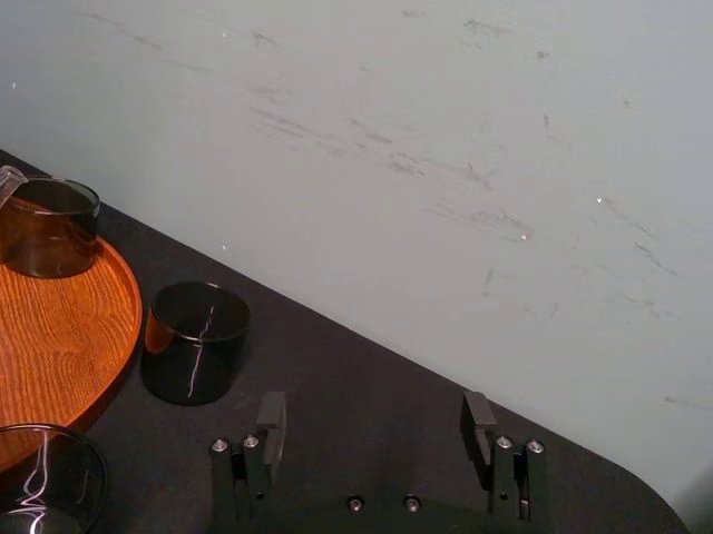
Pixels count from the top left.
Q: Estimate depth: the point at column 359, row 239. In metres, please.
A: Approximately 0.422 metres.
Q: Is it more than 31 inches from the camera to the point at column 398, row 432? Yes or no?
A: No.
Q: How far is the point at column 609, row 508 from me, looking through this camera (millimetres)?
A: Approximately 347 millimetres.
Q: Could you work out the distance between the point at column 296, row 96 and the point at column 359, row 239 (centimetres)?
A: Approximately 14.2 centimetres.
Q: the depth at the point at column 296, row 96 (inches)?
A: Approximately 15.5 inches.
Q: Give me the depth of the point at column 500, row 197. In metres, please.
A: Approximately 0.371 metres.
